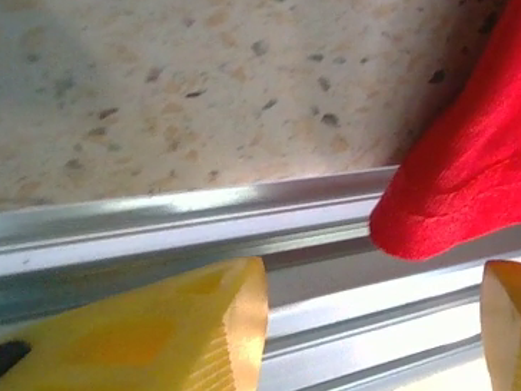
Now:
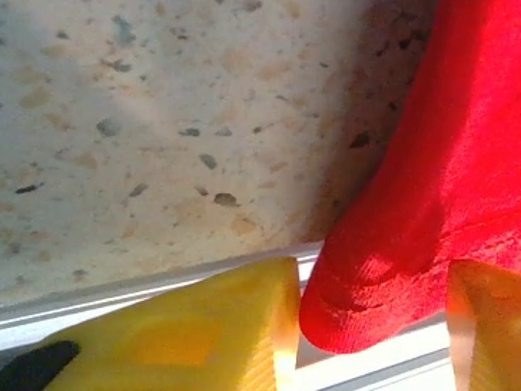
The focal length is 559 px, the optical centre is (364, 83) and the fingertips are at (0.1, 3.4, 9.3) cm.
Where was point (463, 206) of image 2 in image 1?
[513, 140]
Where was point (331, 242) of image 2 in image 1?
[402, 168]
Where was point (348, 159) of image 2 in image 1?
[425, 93]
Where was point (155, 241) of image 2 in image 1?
[272, 151]
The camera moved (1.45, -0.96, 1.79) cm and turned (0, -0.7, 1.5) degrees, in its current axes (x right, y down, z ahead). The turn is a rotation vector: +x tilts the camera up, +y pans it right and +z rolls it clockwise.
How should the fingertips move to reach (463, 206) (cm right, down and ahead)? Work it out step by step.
Same point in image 1: (513, 140)
Lens distortion: small
Corrected for the turn = (513, 140) rotated by (0, 0.7, -1.5) degrees = (522, 136)
Parallax in y = 136 - 206 = -70 px
Pixels from centre = 136 - 83 = 53 px
Depth = (focal length × move down - pixels from centre × move ahead) / parallax = (559 × (-0.96) - 53 × 1.79) / (-70) = (-536.64 - 94.87) / (-70) = -631.51 / (-70) = 9.0 cm
Right of the camera = (x - centre x) × depth / focal length = (463 - 364) × 9.0 / 559 = 1.6 cm
Down from the camera = (y - centre y) × depth / focal length = (206 - 83) × 9.0 / 559 = 2.0 cm
From the fingertips = (right, down, depth) - fingertips = (1.6, 2.0, 9.0) - (0.1, 3.4, 9.3) = (1.5, -1.4, -0.3) cm
Between the fingers? maybe
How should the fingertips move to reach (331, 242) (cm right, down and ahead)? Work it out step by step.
Same point in image 1: (402, 168)
Lens distortion: small
Corrected for the turn = (402, 168) rotated by (0, 0.7, -1.5) degrees = (411, 167)
Parallax in x = 411 - 331 = 80 px
Pixels from centre = 411 - 364 = 47 px
Depth = (focal length × move right - pixels from centre × move ahead) / parallax = (559 × 1.45 - 47 × 1.79) / 80 = (810.55 - 84.13) / 80 = 726.42 / 80 = 9.1 cm
Right of the camera = (x - centre x) × depth / focal length = (331 - 364) × 9.1 / 559 = -0.5 cm
Down from the camera = (y - centre y) × depth / focal length = (242 - 83) × 9.1 / 559 = 2.6 cm
From the fingertips = (right, down, depth) - fingertips = (-0.5, 2.6, 9.1) - (0.1, 3.4, 9.3) = (-0.6, -0.8, -0.2) cm
Between the fingers? yes
